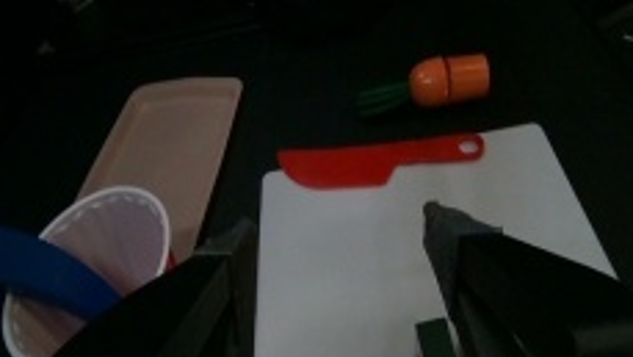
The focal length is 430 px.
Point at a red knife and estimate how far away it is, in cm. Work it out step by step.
Pixel: (377, 159)
Edges: (287, 172), (482, 154)
Size in the image = sqrt((482 - 287)**2 + (172 - 154)**2) = 196 px
Physical size ~ 17.3 cm
Distance = focal length * physical size / size in the image = 430 * 17.3 / 196 = 38.0 cm
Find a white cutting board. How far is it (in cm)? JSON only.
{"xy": [355, 220], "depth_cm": 35.4}
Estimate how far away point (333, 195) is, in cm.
37.2
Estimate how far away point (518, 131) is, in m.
0.381
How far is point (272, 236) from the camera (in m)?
0.358
